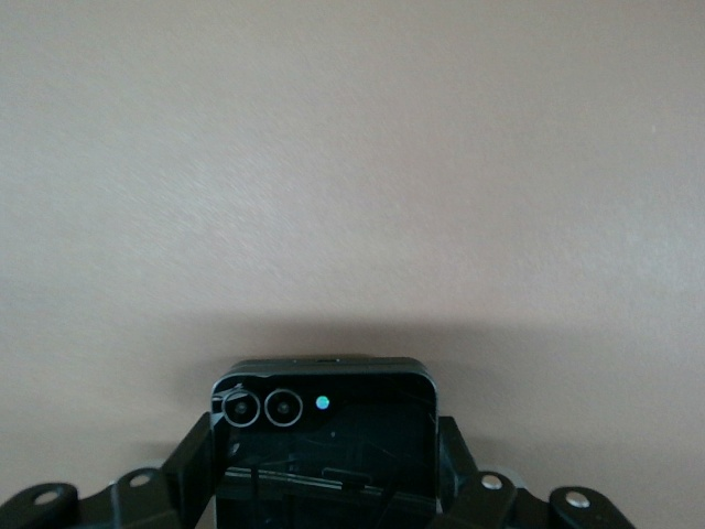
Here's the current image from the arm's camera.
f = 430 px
* **closest to lens, the small squarish black phone located at (326,435) or pixel (434,338):** The small squarish black phone located at (326,435)
* **camera-to-pixel (245,107) distance:** 15.9 centimetres
* **camera-to-pixel (117,292) distance:** 15.4 centimetres
* **the small squarish black phone located at (326,435) to pixel (349,141) dist:** 10.5 centimetres
